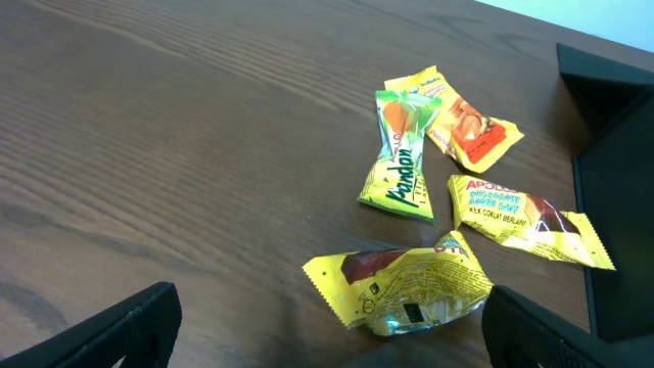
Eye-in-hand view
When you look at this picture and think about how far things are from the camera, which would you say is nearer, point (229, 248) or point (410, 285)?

point (410, 285)

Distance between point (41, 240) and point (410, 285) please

Around 226mm, point to point.

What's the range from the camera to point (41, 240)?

Somewhere near 205mm.

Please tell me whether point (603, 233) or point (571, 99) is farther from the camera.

Point (571, 99) lies farther out.

